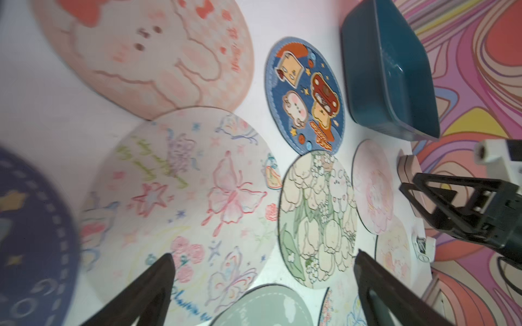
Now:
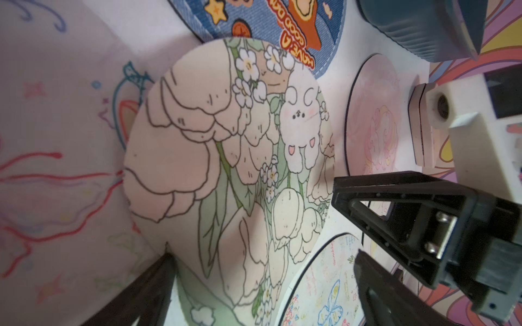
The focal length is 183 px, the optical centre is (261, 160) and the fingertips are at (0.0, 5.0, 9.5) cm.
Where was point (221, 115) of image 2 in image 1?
[306, 179]
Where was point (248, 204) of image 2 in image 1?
[310, 216]
